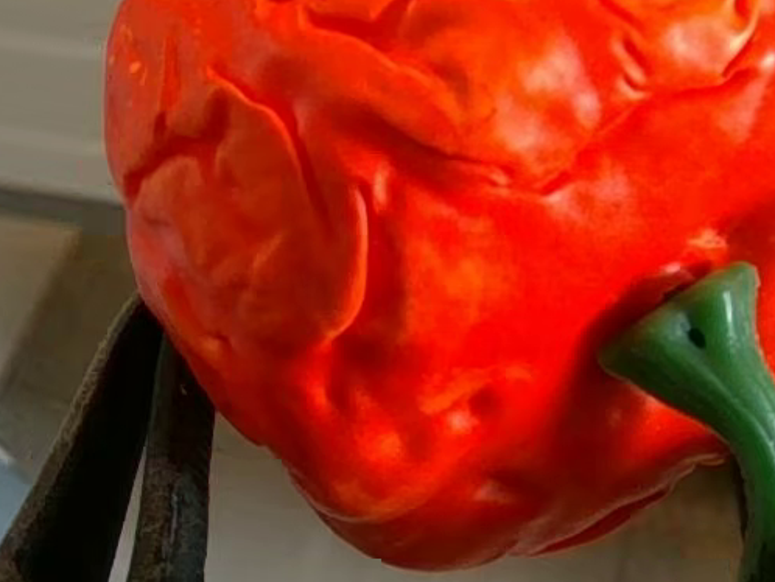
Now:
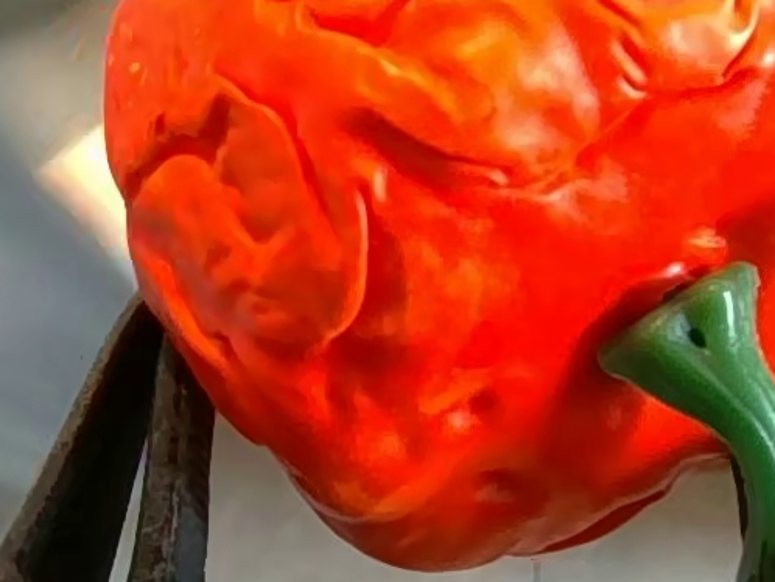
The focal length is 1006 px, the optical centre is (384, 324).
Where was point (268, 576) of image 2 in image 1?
out of view
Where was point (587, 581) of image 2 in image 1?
out of view
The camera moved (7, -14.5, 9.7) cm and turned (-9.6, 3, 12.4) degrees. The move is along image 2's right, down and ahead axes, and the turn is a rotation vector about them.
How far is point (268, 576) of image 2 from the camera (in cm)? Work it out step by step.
Match in image 1: out of view, so can't triangulate
Depth by eye ≈ 107.8 cm
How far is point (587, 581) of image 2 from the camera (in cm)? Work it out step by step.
Match in image 1: out of view, so can't triangulate
Depth by eye ≈ 106.5 cm
